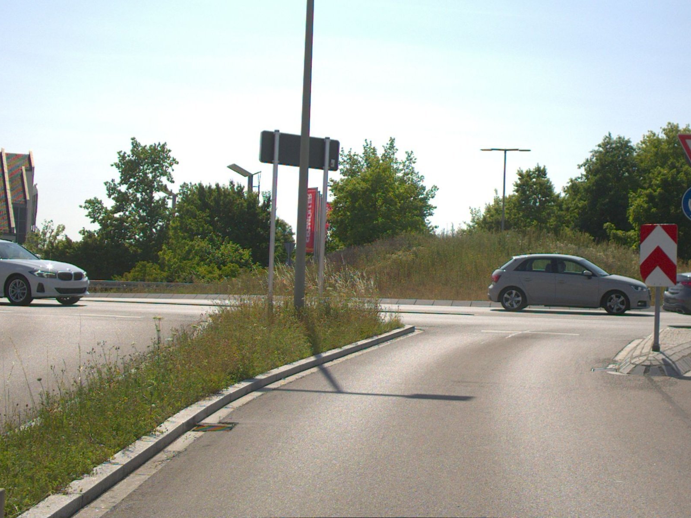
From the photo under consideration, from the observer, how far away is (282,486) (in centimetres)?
884

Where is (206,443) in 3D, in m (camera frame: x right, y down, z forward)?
(-1.00, 1.32, 10.61)

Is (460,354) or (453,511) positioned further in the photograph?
(460,354)

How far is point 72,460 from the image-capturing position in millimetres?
8647

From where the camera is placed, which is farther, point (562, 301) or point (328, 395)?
point (562, 301)

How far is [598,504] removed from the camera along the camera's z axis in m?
8.50

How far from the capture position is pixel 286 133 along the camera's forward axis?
23326 mm

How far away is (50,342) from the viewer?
19.5 m

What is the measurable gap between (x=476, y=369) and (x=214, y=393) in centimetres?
498

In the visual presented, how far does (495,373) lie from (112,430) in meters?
7.57

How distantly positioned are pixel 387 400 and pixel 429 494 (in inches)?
194

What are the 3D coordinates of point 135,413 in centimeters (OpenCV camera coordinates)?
(-150, 110, 1060)

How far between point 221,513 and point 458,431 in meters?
3.93

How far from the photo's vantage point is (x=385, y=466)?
32.1 feet

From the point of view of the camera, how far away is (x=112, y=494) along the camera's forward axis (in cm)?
851

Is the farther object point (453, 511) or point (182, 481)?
point (182, 481)

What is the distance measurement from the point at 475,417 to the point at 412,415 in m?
0.53

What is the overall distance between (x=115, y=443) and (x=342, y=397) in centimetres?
435

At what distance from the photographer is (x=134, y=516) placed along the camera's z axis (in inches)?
314

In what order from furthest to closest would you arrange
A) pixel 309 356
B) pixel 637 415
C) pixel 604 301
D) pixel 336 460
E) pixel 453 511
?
pixel 604 301, pixel 309 356, pixel 637 415, pixel 336 460, pixel 453 511

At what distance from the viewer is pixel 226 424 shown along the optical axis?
11.9m

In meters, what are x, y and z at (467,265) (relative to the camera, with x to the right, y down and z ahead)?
(4.01, 0.20, 48.37)

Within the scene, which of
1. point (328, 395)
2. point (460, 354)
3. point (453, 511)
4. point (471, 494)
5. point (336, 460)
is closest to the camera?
point (453, 511)
